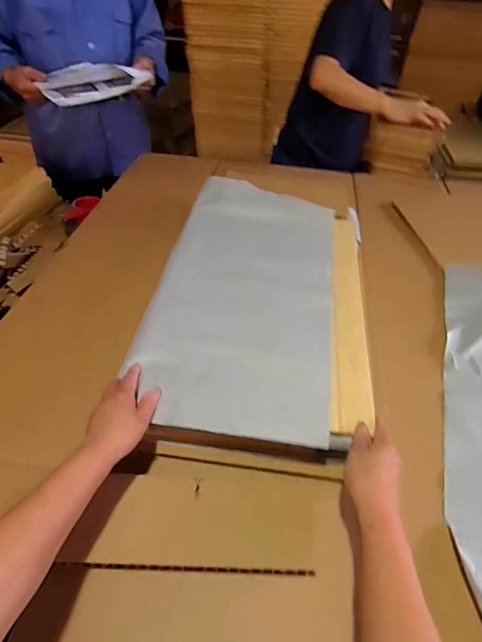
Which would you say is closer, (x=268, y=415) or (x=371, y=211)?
(x=268, y=415)

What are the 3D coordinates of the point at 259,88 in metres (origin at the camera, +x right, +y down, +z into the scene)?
(0.082, -1.028, 1.840)

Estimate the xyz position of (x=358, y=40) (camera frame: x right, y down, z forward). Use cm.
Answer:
(34.6, -83.0, 123.0)

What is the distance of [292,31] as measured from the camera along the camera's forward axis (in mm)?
1680

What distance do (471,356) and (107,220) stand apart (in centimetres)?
90.2

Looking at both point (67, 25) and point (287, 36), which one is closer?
point (67, 25)

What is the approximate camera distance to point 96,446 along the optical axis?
46.3 centimetres

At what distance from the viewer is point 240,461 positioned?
1.873 ft

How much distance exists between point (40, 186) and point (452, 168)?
1.724 m

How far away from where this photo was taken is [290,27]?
5.477ft

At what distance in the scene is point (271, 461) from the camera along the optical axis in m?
0.573

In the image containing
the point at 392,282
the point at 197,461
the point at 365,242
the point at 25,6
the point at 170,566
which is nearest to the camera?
the point at 170,566

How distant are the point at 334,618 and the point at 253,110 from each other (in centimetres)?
193.2

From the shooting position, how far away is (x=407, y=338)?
748mm

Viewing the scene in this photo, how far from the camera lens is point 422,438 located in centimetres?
61.6

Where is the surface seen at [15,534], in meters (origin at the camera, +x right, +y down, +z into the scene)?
(-0.195, 0.184, 0.361)

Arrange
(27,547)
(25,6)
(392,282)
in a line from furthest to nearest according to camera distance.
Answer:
1. (25,6)
2. (392,282)
3. (27,547)

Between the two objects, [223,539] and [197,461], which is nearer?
[223,539]

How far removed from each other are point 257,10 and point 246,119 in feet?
1.325

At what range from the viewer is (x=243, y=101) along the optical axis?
1.881 metres

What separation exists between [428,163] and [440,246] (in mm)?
1005

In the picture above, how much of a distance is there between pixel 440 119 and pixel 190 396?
3.129ft

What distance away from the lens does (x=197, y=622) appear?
450 mm
